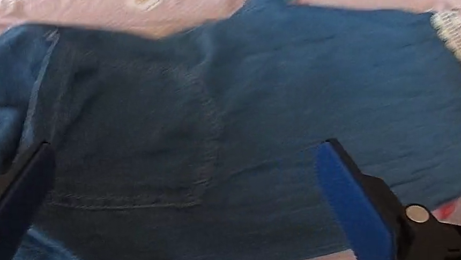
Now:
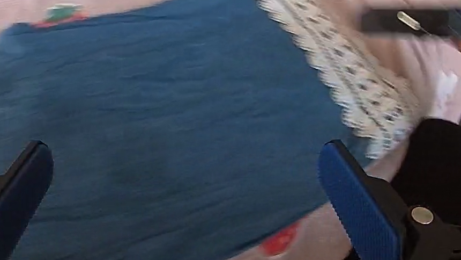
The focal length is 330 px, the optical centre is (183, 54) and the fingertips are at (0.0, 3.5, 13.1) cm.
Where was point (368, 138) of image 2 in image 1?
out of view
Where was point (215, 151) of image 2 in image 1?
[423, 132]
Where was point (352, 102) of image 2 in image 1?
out of view
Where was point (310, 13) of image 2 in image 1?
out of view
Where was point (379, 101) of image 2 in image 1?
out of view
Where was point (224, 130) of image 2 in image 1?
[427, 118]
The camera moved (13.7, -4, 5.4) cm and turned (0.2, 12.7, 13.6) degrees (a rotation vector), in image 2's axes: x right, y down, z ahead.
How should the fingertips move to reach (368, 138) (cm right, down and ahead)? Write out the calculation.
In image 1: out of view, so can't triangulate
Depth ≈ 21.2 cm
Right of the camera ≈ 13.8 cm
Down from the camera ≈ 6.2 cm
From the fingertips = (right, down, depth) − fingertips = (13.8, 6.2, 21.2) − (0.0, 3.5, 13.1) = (13.8, 2.7, 8.1) cm
Between the fingers? no
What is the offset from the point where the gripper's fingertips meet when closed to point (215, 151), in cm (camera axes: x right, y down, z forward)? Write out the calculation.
In image 1: (423, 132)
Lens distortion: too large to triangulate
Depth ≈ 19.9 cm
Right of the camera ≈ 2.0 cm
Down from the camera ≈ 6.0 cm
From the fingertips = (right, down, depth) − fingertips = (2.0, 6.0, 19.9) − (0.0, 3.5, 13.1) = (2.0, 2.5, 6.8) cm
Between the fingers? no
